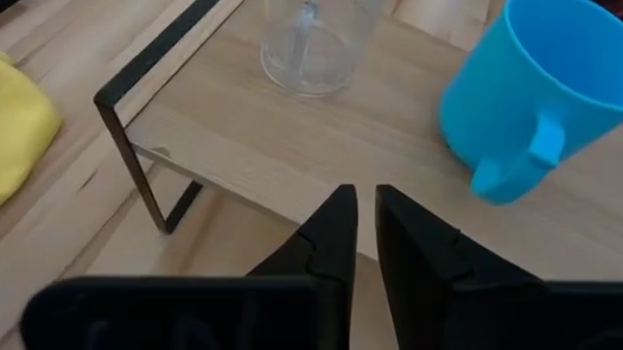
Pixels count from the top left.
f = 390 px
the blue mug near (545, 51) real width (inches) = 3
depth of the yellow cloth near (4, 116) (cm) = 34
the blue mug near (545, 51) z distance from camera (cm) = 25
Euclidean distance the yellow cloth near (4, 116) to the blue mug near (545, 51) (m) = 0.45
